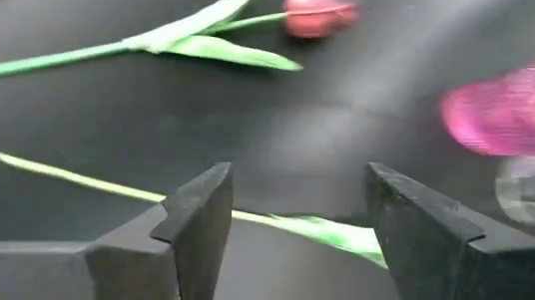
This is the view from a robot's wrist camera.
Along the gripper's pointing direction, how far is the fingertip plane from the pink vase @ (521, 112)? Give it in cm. 9.5 cm
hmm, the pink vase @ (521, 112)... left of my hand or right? Right
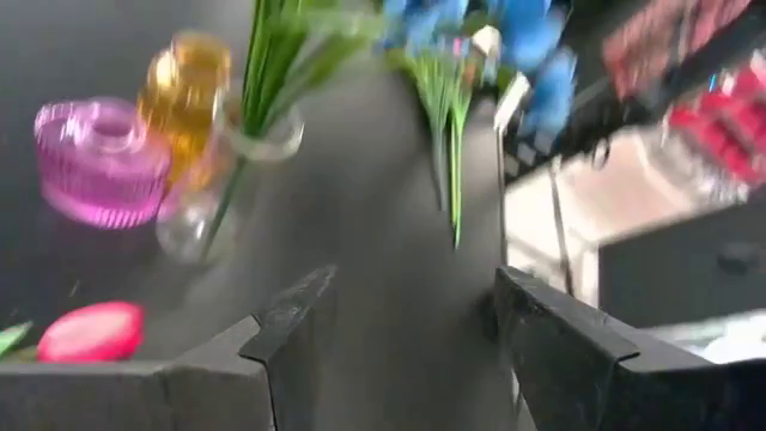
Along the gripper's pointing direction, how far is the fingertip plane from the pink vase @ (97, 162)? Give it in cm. 12.1 cm
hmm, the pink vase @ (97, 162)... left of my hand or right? Left
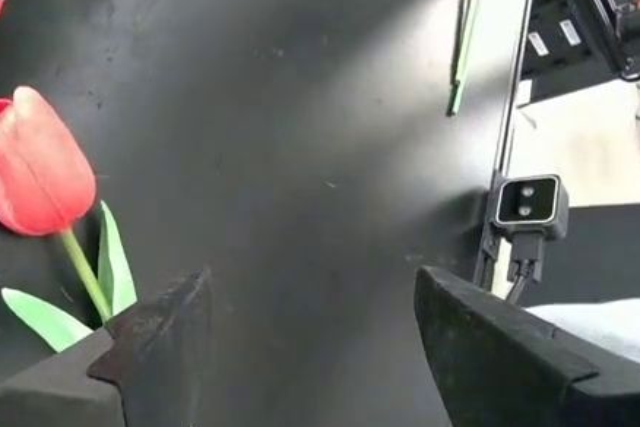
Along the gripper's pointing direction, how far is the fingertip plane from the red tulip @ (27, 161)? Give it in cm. 5.5 cm
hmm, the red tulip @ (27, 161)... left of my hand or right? Left
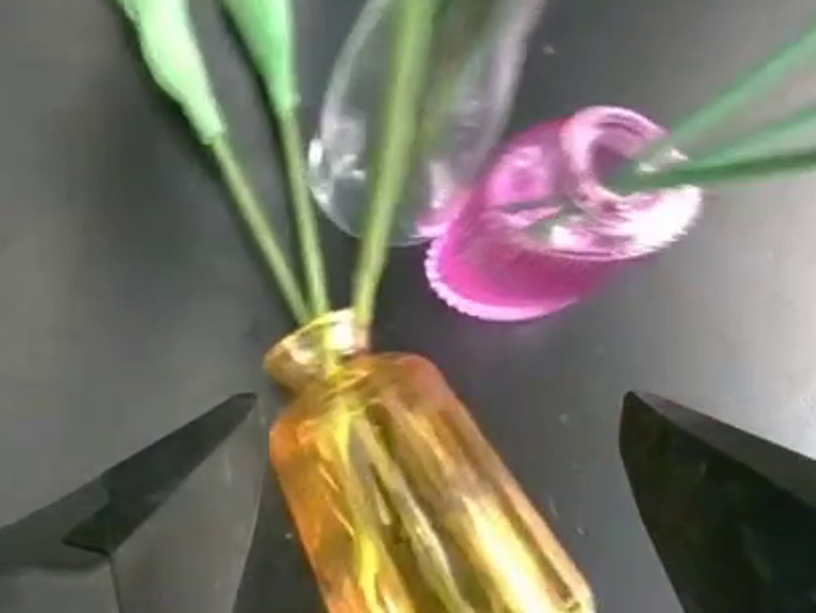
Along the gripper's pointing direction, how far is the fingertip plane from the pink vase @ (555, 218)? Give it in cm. 7.5 cm
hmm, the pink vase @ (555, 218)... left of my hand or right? Right
